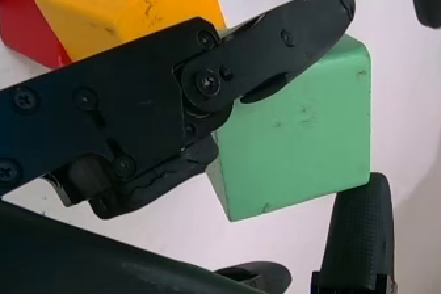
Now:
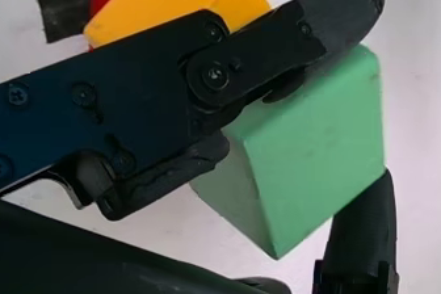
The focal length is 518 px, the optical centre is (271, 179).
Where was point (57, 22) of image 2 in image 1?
out of view
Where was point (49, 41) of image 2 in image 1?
out of view
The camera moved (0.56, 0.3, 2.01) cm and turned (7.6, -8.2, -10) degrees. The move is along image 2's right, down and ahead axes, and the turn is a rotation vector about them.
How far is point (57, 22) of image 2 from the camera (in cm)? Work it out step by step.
Same point in image 1: out of view, so can't triangulate
Estimated depth ≈ 22.0 cm
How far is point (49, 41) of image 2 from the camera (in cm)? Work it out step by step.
Same point in image 1: out of view, so can't triangulate
Estimated depth ≈ 22.1 cm
